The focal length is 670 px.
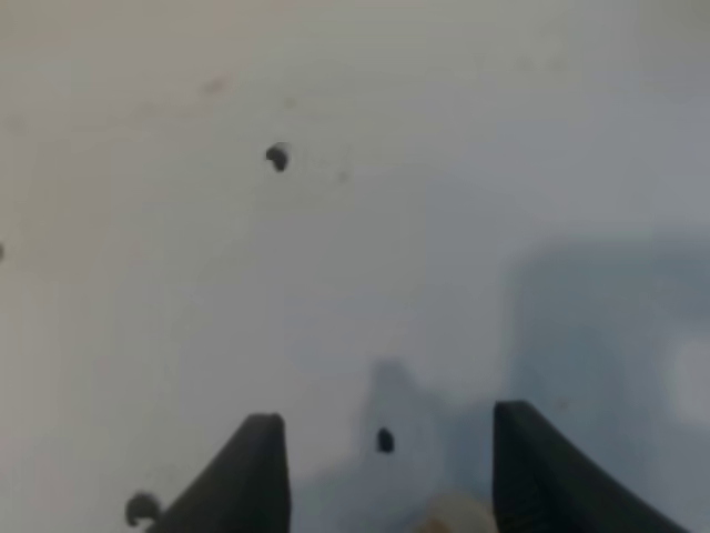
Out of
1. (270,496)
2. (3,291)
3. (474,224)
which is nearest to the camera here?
(270,496)

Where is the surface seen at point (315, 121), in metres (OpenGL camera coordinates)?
(-0.014, 0.047, -0.220)

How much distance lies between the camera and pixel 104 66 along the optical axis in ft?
0.676

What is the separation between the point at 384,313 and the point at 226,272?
5.1 centimetres

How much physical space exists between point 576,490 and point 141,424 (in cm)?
14.4

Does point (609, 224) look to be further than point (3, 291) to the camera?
Yes

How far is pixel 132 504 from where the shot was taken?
0.194 metres

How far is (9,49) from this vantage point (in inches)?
7.88

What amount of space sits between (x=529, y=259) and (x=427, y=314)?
0.137ft

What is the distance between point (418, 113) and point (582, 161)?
62 mm

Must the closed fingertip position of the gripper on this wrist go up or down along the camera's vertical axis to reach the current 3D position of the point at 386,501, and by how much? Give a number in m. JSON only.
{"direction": "down", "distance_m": 0.042}

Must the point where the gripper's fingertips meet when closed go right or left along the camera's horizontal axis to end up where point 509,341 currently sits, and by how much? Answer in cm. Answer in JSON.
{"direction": "right", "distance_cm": 4.8}

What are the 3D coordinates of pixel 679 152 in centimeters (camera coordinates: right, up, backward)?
(11.7, 4.2, -24.8)

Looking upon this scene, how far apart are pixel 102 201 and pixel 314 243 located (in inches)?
2.53

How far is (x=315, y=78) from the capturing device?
0.221 m

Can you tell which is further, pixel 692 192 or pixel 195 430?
pixel 692 192

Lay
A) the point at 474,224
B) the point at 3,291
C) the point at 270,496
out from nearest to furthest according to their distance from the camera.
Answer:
the point at 270,496, the point at 3,291, the point at 474,224

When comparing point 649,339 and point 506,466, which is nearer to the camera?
point 506,466

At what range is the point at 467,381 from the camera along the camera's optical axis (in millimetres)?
220

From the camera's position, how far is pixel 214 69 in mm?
214

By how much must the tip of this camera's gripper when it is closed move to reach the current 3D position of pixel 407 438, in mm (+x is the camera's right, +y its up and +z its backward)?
(13, -24, -93)

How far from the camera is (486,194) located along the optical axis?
0.231 m

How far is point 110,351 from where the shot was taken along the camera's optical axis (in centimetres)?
19.7

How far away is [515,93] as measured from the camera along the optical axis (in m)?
0.237

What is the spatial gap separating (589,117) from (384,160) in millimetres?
78

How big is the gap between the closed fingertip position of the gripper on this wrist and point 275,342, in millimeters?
93

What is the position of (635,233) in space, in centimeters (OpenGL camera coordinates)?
(9.8, 1.2, -24.0)
